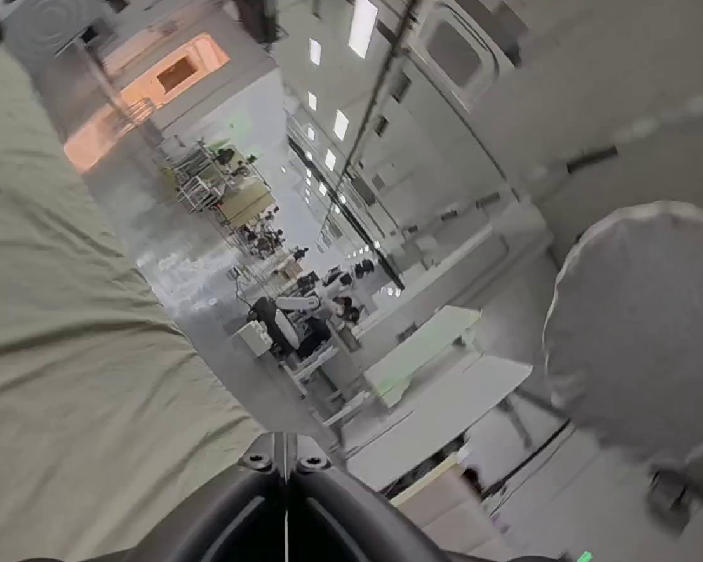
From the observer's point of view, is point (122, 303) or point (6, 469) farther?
point (122, 303)

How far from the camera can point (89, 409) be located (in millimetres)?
400

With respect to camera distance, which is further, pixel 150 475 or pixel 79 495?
pixel 150 475

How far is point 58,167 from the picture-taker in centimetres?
70.7

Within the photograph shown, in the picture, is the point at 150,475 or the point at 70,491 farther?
the point at 150,475

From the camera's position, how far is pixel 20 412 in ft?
0.886

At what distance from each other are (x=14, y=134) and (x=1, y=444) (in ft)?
2.382

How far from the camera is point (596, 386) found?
3.207 feet

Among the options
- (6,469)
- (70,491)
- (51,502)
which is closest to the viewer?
(6,469)

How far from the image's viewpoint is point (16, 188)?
0.467 m

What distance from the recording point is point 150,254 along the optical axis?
3.028 meters

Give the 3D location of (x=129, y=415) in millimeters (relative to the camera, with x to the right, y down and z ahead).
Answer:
(-359, 227, 491)

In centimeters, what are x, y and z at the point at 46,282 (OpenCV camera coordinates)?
(-50.4, 0.1, 45.4)

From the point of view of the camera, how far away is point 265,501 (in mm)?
77

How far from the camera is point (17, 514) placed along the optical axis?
0.187 meters

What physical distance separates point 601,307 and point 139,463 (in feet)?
4.129

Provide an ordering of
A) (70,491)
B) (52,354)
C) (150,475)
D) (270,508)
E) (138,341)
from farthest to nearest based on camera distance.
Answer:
(138,341) → (150,475) → (52,354) → (70,491) → (270,508)

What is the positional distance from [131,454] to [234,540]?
515mm

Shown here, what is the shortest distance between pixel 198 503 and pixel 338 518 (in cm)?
3.1

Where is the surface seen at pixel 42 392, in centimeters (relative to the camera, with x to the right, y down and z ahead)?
(-38.4, 14.5, 32.6)

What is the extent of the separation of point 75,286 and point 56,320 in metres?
0.135

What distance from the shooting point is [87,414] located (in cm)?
39.0

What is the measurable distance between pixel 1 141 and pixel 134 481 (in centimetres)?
72.4
